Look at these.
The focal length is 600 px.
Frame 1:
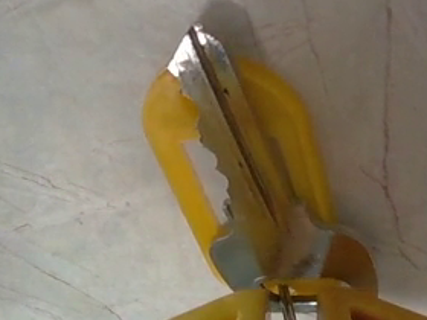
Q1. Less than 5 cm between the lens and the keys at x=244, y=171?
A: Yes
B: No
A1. B

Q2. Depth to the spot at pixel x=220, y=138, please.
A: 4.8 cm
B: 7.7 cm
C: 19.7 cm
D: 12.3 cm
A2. B

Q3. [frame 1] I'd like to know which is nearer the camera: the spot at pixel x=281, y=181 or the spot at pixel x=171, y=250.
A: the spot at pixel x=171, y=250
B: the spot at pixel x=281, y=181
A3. B

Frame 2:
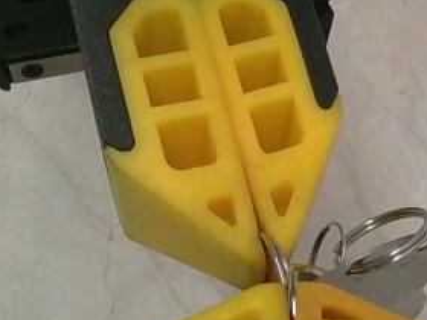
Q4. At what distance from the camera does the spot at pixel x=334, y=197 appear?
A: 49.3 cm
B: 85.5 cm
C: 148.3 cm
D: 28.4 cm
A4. A

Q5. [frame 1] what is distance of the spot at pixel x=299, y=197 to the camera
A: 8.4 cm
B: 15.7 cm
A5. A

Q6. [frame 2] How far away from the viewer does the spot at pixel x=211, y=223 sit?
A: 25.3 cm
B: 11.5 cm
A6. B

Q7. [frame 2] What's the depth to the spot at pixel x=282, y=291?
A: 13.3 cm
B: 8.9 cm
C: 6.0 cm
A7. B

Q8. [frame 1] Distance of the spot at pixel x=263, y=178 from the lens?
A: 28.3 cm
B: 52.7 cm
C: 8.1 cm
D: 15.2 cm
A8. C

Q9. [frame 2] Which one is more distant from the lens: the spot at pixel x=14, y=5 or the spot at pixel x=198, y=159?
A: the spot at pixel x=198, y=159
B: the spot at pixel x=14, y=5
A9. B

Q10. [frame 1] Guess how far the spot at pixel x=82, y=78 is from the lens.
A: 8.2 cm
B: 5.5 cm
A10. A

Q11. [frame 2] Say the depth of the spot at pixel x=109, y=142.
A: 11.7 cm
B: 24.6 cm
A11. A

